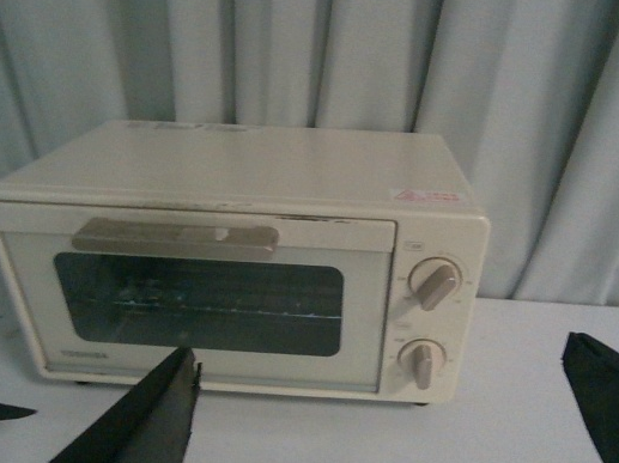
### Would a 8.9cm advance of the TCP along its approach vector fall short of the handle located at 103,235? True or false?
true

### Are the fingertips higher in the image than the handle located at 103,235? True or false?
False.

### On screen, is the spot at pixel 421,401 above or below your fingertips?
Below.

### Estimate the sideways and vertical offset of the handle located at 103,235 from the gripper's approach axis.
14.8cm left, 7.8cm down.

